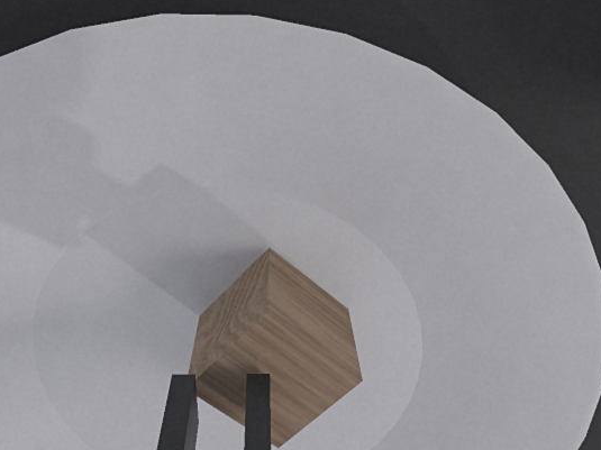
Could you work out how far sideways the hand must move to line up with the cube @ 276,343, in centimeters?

1.4 cm to the right

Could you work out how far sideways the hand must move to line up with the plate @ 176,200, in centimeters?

1.2 cm to the left

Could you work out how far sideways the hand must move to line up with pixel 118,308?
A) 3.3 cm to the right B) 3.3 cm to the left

B

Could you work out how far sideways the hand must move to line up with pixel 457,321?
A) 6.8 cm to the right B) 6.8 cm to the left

A

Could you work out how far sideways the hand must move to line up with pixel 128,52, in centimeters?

1.6 cm to the left

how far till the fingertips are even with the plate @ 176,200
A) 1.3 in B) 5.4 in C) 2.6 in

A

